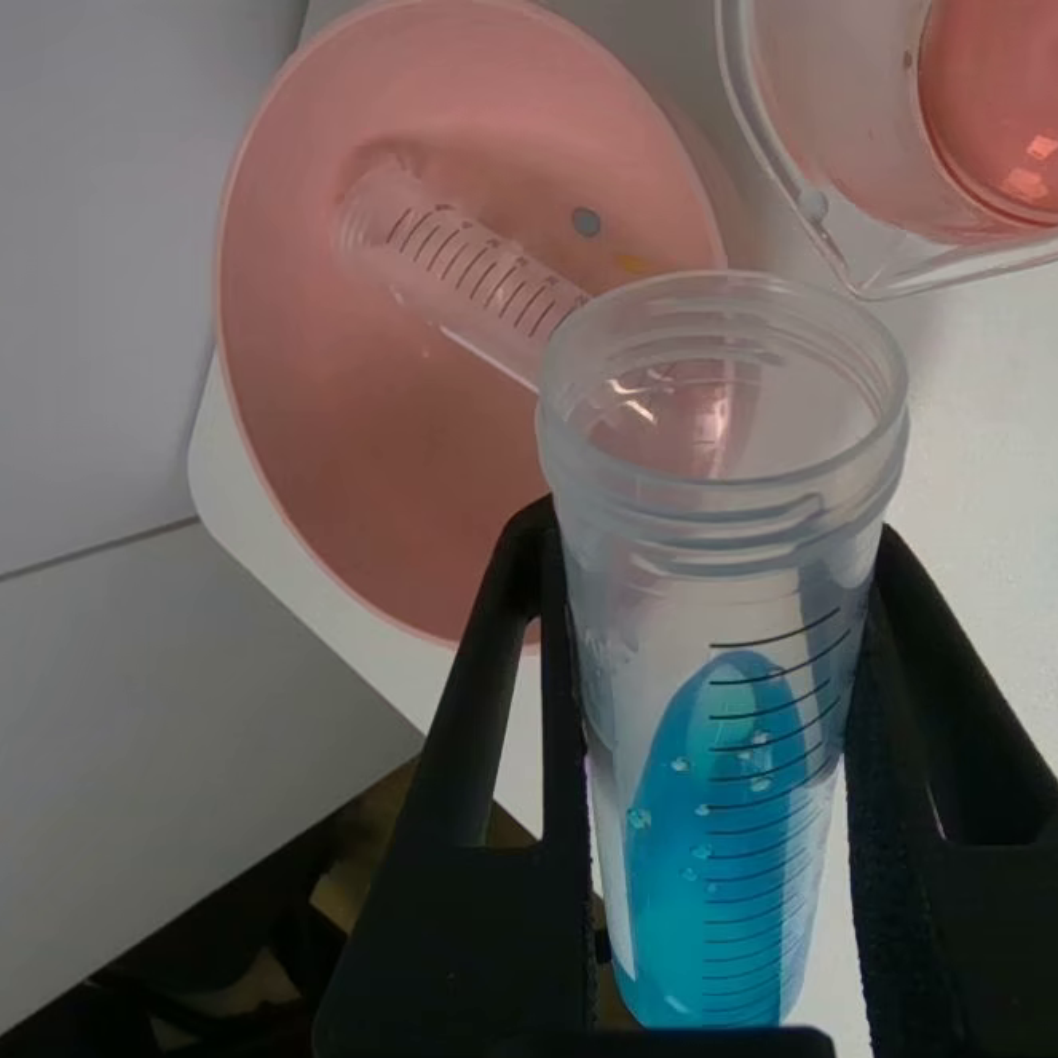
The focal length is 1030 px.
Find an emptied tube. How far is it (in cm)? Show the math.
Position in the image: (452, 268)
Edge pixels: (423, 318), (486, 227)
Size in pixels = sqrt((486 - 423)^2 + (318 - 227)^2) = 111 px
Actual size: about 2.8 cm
Depth = focal length * actual size / size in pixels = 1030 * 2.8 / 111 = 26.0 cm
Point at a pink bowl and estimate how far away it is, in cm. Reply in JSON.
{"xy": [466, 82], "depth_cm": 25.1}
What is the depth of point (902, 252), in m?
0.159
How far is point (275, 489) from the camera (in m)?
0.280
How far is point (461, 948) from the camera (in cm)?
7.1
